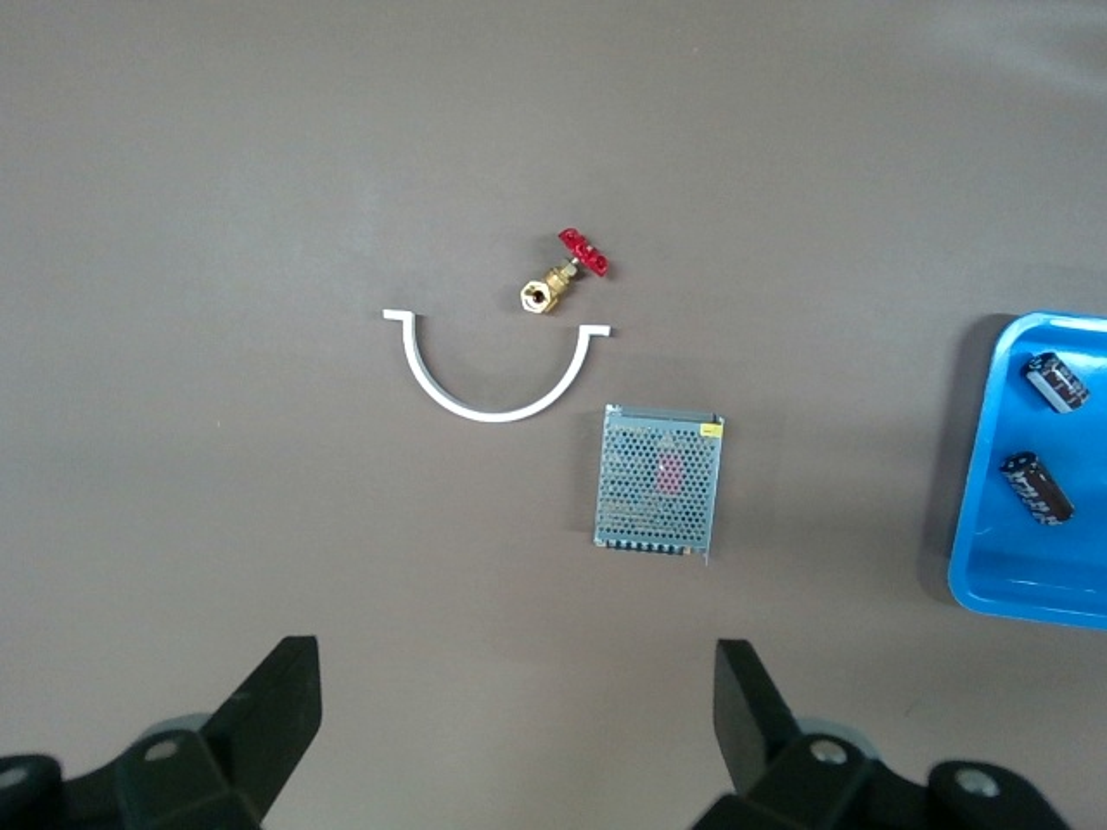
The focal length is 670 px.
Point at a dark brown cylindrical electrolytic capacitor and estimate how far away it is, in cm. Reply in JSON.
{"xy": [1024, 471], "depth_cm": 56.3}
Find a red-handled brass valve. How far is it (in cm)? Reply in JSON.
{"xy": [540, 294], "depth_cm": 58.1}
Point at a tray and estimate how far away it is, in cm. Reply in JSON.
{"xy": [1024, 569], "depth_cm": 60.4}
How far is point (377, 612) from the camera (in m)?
0.640
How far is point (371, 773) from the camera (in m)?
0.661
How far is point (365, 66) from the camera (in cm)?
57.8
